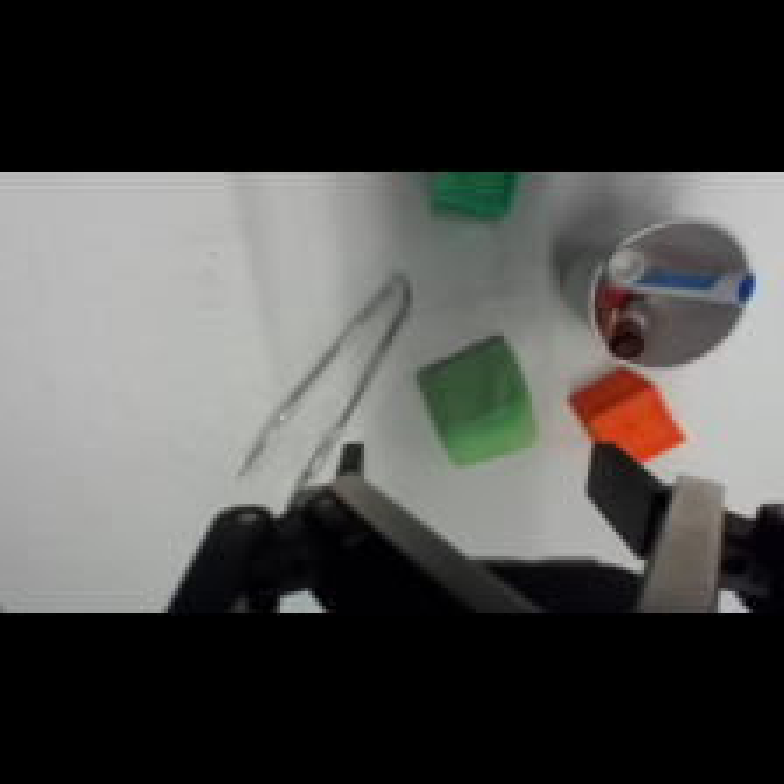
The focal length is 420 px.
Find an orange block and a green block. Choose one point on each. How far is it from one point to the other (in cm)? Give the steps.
Orange block: pixel (624, 414), depth ≈ 34.2 cm
Green block: pixel (477, 400), depth ≈ 35.8 cm
Gap in the image plane ≈ 11.6 cm
Depth gap = 35.8 − 34.2 = 1.6 cm
Distance = √(gap in the image plane² + depth gap²) = √(11.6² + 1.6²) = 11.7 cm
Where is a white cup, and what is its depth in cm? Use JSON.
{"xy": [673, 288], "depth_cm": 27.4}
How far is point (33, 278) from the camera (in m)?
0.381
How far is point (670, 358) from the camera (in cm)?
28.3
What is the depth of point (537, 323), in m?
0.371
